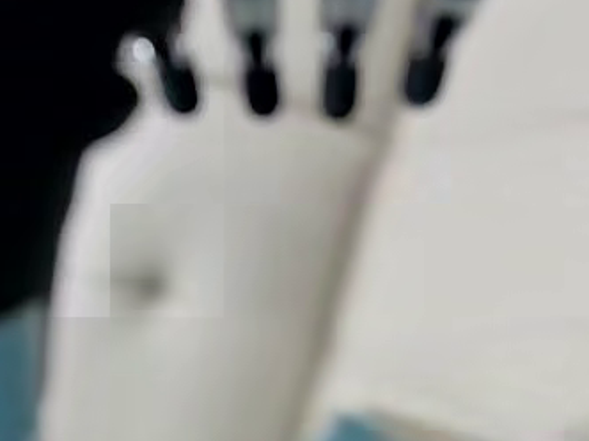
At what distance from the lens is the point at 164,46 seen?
126 mm

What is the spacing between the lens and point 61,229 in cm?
8.7

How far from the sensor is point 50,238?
0.08 metres

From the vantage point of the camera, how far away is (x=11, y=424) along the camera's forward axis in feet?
0.39

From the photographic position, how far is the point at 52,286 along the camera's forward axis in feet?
0.35

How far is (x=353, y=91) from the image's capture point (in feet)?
0.62
